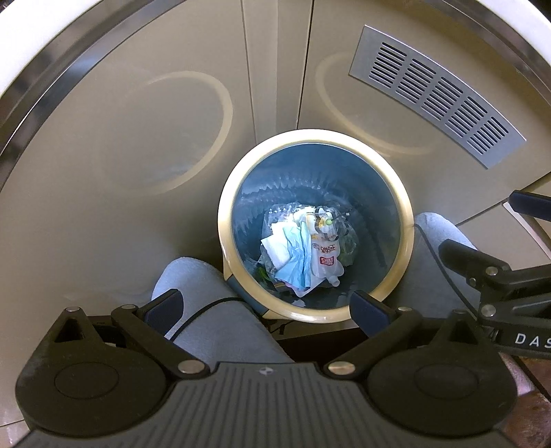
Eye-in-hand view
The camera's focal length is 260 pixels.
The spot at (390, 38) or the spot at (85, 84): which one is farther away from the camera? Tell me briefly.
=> The more distant is the spot at (390, 38).
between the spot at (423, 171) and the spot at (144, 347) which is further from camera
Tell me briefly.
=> Looks like the spot at (423, 171).
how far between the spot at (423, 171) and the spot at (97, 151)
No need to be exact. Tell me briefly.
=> Around 17 inches, point to point.
